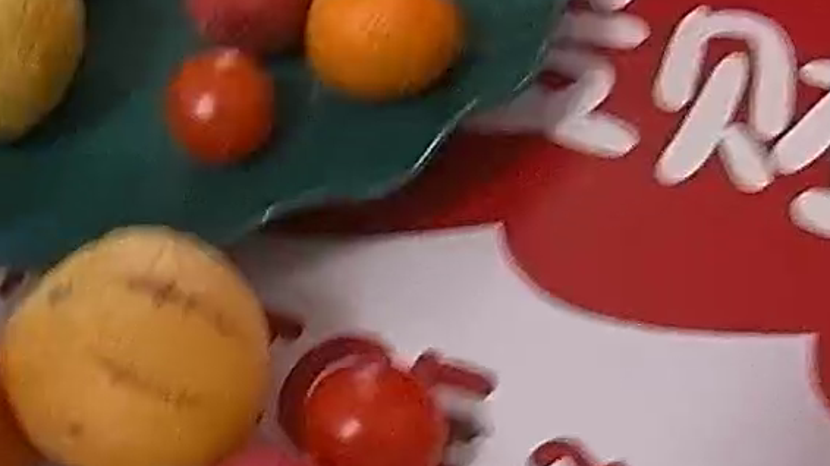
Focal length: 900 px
### Would tapping the dark green leaf-shaped plate seen at x=98, y=169 from the right move it closer to the middle of the image?
no

### For someone behind the camera facing the same way, is the tomato seen at x=222, y=95 on their left-hand side?
yes

### Say the tomato seen at x=222, y=95 is blown leftward. Does it drift toward the middle or the edge of the image?
the edge

